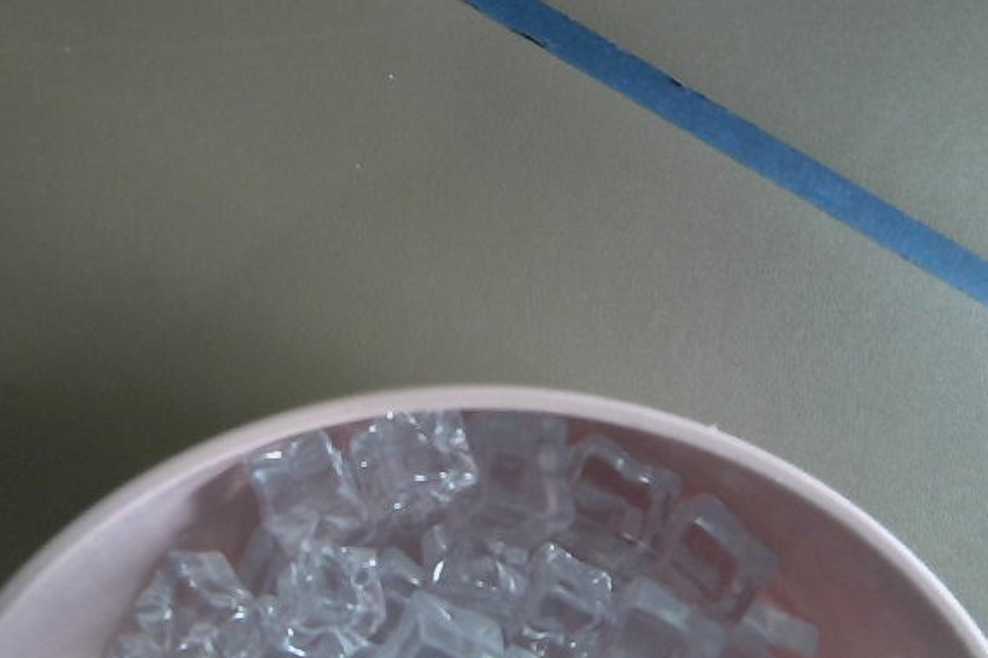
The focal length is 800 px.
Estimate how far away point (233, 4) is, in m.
0.210
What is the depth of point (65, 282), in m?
0.218
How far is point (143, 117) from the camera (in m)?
0.213
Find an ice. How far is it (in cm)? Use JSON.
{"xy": [712, 565], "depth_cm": 17.7}
